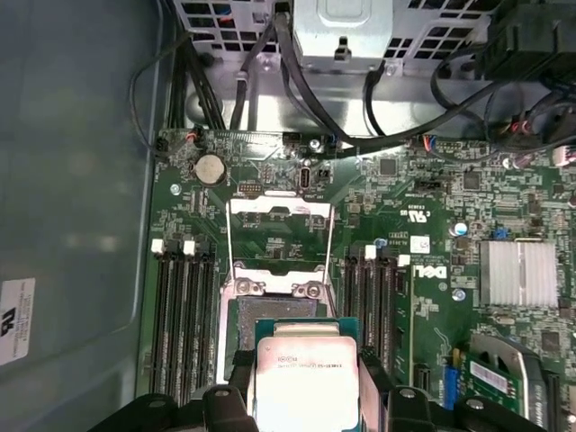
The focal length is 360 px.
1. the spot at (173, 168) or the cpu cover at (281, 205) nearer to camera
cpu cover at (281, 205)
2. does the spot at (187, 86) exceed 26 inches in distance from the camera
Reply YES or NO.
NO
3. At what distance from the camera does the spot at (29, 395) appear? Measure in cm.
14.0
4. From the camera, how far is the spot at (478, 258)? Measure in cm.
24.0
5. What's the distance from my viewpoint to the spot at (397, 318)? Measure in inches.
8.8
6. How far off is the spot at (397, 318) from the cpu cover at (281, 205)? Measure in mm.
103
